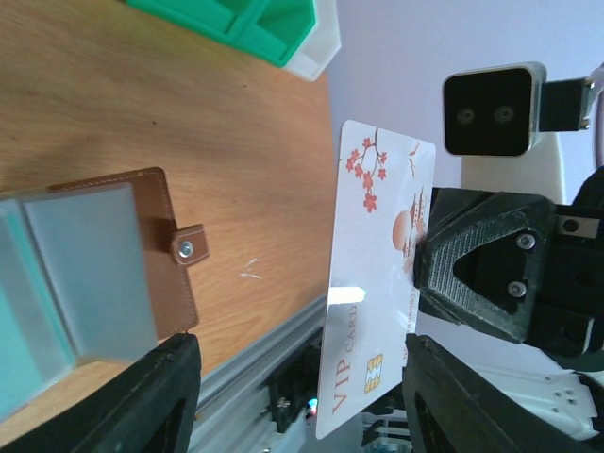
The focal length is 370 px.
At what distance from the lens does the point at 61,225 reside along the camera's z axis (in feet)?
0.608

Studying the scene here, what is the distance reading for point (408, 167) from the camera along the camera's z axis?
0.114 m

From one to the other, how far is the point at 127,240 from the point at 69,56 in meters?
0.125

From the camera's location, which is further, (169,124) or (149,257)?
(169,124)

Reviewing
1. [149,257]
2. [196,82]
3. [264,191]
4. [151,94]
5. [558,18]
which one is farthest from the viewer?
[558,18]

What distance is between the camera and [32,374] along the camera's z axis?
0.579 feet

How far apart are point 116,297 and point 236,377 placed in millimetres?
207

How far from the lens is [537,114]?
17.1cm

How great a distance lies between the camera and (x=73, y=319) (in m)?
0.196

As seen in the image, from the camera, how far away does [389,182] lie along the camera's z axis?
10.8 centimetres

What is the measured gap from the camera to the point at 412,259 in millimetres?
125

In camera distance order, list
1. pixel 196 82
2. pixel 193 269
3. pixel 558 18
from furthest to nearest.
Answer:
1. pixel 558 18
2. pixel 196 82
3. pixel 193 269

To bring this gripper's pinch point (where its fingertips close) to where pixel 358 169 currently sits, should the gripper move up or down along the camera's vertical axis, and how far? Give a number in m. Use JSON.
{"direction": "up", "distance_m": 0.048}

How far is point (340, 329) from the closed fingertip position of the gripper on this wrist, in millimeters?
14

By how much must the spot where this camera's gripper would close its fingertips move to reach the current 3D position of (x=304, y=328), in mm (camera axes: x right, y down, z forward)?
(7, 117, 435)

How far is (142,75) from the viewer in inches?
10.90

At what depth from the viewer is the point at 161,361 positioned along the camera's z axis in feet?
0.248

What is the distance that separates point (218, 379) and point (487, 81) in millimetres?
315

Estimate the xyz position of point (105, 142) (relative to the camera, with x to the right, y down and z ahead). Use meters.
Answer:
(-0.128, -0.053, 0.242)

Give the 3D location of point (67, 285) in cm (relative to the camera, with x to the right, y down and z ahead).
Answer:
(-12.1, 3.2, 19.2)

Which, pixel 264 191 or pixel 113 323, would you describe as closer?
pixel 113 323

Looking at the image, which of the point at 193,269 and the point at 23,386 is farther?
the point at 193,269

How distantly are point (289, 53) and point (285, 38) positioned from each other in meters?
0.017

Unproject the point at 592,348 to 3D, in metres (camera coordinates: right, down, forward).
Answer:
(0.127, 0.054, 0.159)

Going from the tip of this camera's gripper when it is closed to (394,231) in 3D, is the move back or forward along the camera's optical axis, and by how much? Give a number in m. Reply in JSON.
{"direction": "forward", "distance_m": 0.019}

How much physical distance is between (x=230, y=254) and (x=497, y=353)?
0.606 metres

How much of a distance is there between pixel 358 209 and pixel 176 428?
6.8 centimetres
